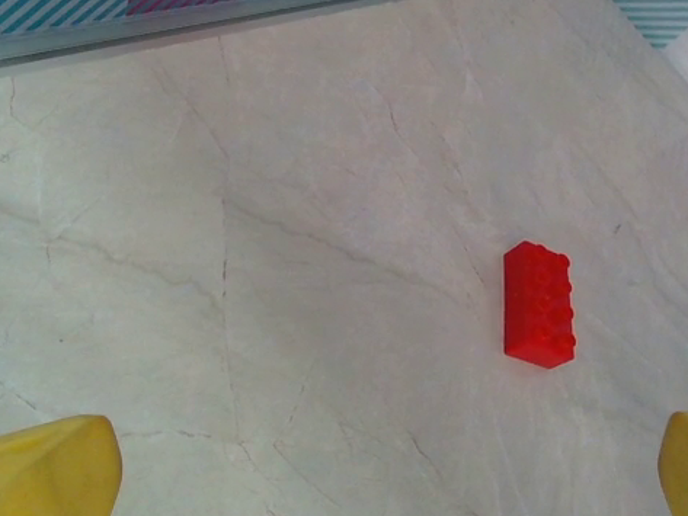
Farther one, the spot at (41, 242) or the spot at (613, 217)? the spot at (613, 217)
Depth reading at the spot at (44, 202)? approx. 238 mm
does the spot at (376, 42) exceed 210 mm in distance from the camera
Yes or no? yes
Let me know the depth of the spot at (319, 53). approx. 342 mm
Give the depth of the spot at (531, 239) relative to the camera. approx. 348 mm
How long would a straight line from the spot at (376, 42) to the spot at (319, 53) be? approx. 49 mm
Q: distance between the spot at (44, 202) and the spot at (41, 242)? approx. 18 mm
